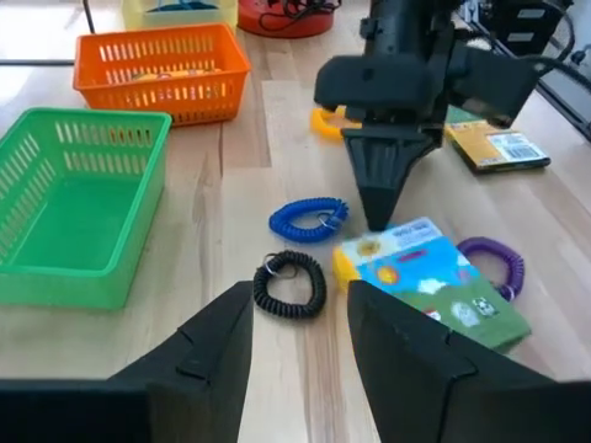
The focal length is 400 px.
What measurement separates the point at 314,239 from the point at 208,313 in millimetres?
214

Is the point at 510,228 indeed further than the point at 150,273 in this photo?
Yes

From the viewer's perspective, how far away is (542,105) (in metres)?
0.461

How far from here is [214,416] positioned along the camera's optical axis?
6.0 cm

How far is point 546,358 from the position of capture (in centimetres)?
25.0

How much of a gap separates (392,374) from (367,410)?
15.7 cm

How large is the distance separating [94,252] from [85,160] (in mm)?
88

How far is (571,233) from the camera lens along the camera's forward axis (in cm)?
32.5

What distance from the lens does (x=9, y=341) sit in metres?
0.224

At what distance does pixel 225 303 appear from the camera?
88 millimetres

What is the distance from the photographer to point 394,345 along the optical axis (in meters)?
0.079

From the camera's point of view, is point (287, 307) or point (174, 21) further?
point (174, 21)

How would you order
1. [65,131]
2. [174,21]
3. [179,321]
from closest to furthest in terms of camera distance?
1. [179,321]
2. [65,131]
3. [174,21]

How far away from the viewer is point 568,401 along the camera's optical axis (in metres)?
0.042

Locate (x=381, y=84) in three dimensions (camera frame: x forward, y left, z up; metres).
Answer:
(0.214, -0.045, 0.072)

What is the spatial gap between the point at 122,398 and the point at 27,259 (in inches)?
11.16

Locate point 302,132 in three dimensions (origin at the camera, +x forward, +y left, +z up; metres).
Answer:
(0.392, -0.006, 0.087)
